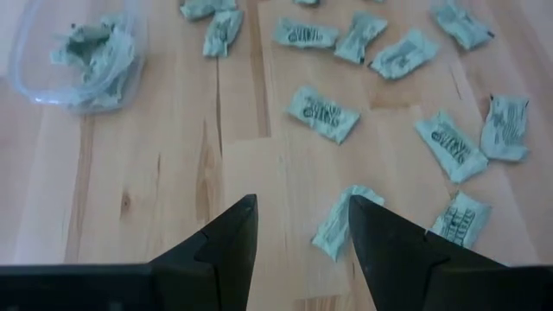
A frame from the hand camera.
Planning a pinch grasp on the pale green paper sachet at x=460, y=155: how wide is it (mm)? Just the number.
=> 32
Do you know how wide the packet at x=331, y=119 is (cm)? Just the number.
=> 3.0
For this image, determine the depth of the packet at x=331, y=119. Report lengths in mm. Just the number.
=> 238
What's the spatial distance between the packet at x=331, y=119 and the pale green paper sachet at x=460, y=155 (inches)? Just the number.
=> 4.1
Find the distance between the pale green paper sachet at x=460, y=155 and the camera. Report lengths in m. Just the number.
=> 0.217
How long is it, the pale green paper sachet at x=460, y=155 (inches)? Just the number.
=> 2.2
